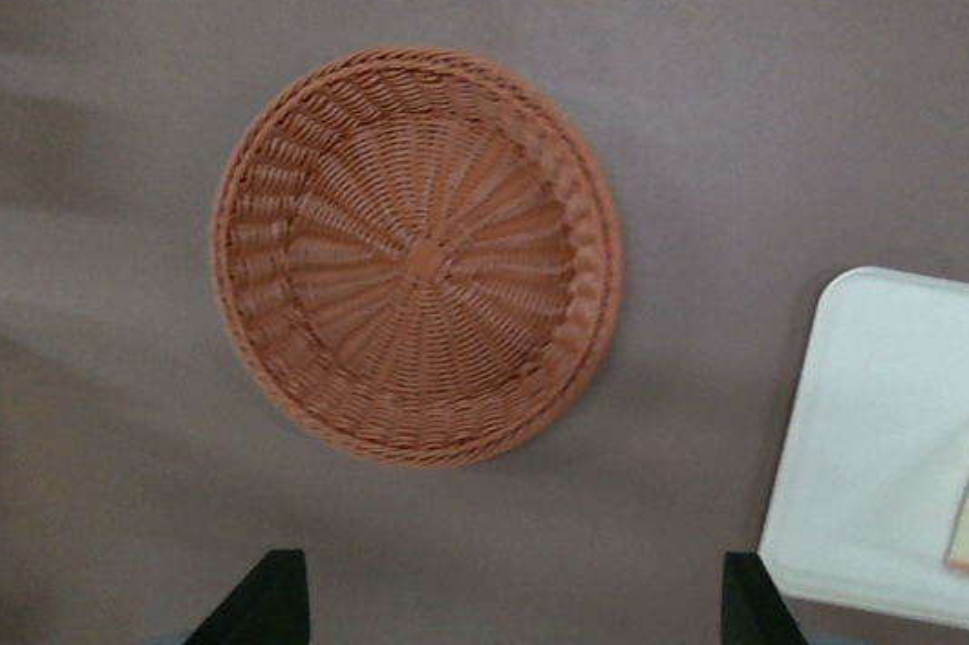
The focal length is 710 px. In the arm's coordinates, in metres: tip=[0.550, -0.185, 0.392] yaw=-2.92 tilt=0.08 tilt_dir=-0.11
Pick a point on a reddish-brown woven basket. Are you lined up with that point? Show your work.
Reddish-brown woven basket: at (415, 254)
Going straight down, the gripper lands at: (588, 341)
Offset right in the image ~ -0.131 m
Offset up in the image ~ 0.058 m
Image right, in the arm's axes = (cos(yaw), sin(yaw)) = (cos(-2.92), sin(-2.92)) = (-0.976, -0.220)
Image up, in the arm's axes = (-sin(yaw), cos(yaw)) = (0.220, -0.976)
Move = offset right * image right + offset up * image up = -0.131 * (-0.976, -0.220) + 0.058 * (0.220, -0.976) = (0.141, -0.028) m
New position = tip + move = (0.550, -0.185) + (0.141, -0.028) = (0.691, -0.213) m
Distance to move = sqrt(0.141**2 + (-0.028)**2) = 0.144 m
Lined up (within 0.02 m)? 0.144 >= 0.02, so no
